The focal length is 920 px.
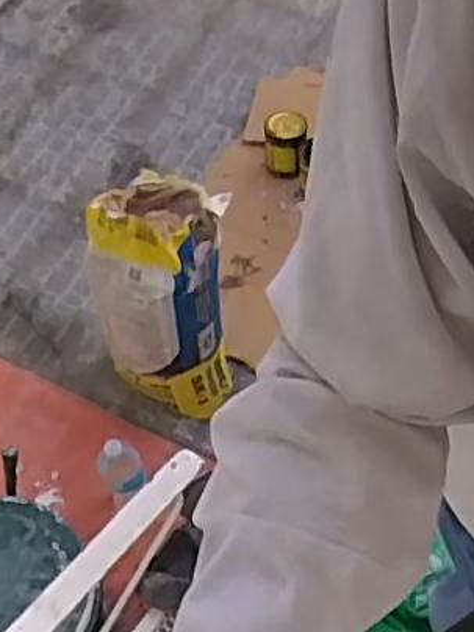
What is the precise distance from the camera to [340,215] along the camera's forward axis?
12.99 inches

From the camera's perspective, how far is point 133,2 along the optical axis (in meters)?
2.684

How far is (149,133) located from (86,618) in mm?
1402

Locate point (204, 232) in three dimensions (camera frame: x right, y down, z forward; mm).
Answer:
(-56, -143, 1603)

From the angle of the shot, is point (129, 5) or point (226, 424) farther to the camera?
point (129, 5)

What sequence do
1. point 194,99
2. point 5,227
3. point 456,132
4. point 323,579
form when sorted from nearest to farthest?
1. point 456,132
2. point 323,579
3. point 5,227
4. point 194,99

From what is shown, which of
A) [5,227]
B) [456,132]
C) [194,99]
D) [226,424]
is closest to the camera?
[456,132]

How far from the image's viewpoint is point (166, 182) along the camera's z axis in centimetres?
162.1

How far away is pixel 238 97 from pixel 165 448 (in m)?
1.029

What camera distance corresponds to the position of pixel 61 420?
195.8 cm

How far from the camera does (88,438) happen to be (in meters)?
1.903

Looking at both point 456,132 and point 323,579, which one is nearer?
point 456,132

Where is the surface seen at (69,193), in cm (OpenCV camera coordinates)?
(-39.6, -28.9, 223.2)

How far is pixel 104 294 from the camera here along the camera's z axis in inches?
65.52

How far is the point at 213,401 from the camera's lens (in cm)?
188.3

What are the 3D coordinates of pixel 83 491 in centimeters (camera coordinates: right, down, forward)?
(-30.8, 35.5, 184.0)

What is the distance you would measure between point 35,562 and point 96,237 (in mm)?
529

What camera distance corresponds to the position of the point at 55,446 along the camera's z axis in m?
1.912

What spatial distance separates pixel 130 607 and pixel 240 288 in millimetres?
924

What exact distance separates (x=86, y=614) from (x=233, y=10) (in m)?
1.809

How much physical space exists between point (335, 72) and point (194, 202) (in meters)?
1.347

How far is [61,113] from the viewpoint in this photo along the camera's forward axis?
8.144ft
